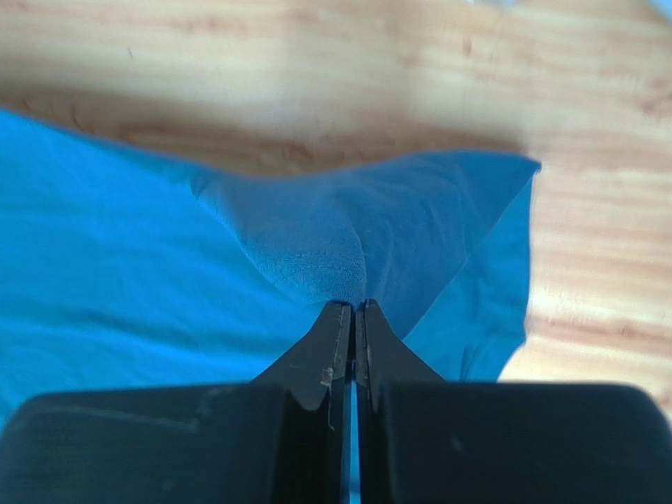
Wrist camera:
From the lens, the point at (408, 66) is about 303 millimeters away.
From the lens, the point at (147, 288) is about 393 millimeters away.
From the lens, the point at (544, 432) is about 31 millimeters away.
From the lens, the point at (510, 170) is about 301 millimeters away.
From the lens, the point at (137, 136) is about 353 millimeters away.
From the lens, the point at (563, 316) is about 338 millimeters away.
